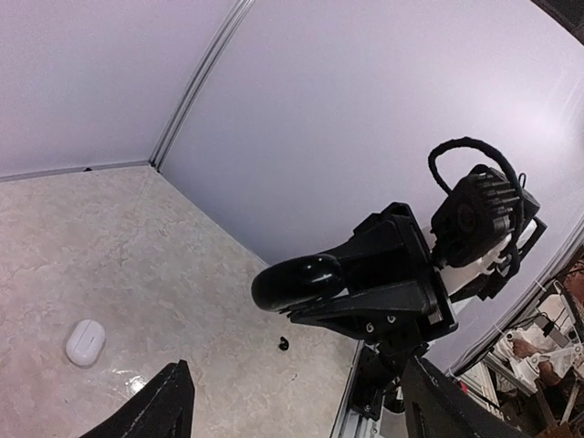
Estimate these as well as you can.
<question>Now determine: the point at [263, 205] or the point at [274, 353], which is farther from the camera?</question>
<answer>The point at [263, 205]</answer>
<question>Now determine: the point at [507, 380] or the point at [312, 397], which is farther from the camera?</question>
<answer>The point at [507, 380]</answer>
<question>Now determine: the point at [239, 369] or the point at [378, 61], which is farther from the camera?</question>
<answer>The point at [378, 61]</answer>
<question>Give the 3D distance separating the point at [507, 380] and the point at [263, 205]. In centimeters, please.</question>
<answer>122.2 centimetres</answer>
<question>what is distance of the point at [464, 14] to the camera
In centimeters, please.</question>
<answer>57.4 centimetres</answer>
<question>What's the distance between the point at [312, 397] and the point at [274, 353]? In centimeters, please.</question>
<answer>10.1 centimetres</answer>
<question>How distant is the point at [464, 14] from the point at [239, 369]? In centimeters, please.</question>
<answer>86.5 centimetres</answer>
